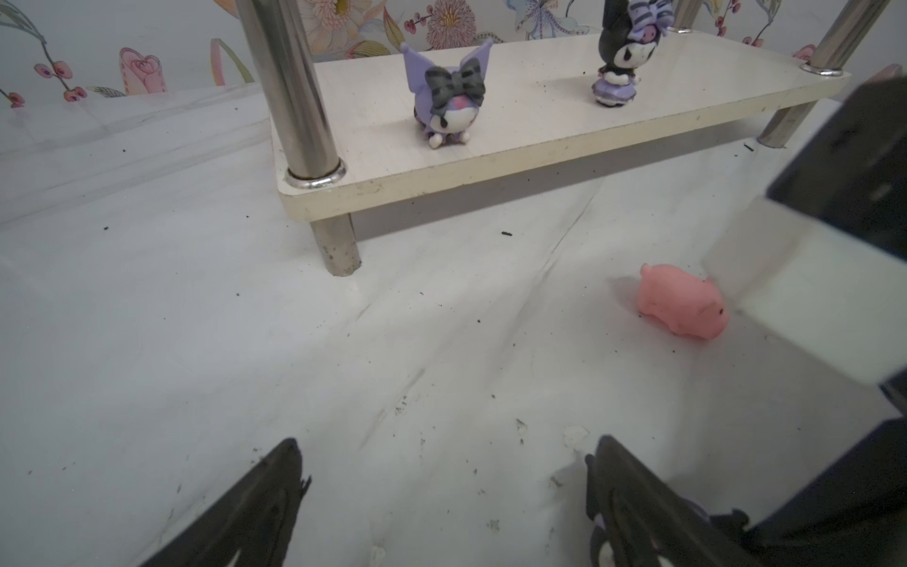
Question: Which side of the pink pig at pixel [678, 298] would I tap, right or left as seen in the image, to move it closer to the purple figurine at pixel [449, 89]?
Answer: Right

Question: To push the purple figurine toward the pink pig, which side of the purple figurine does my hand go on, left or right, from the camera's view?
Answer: Left

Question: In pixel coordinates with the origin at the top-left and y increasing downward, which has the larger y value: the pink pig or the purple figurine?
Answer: The pink pig

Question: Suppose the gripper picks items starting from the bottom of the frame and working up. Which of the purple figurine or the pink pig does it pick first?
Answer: The pink pig

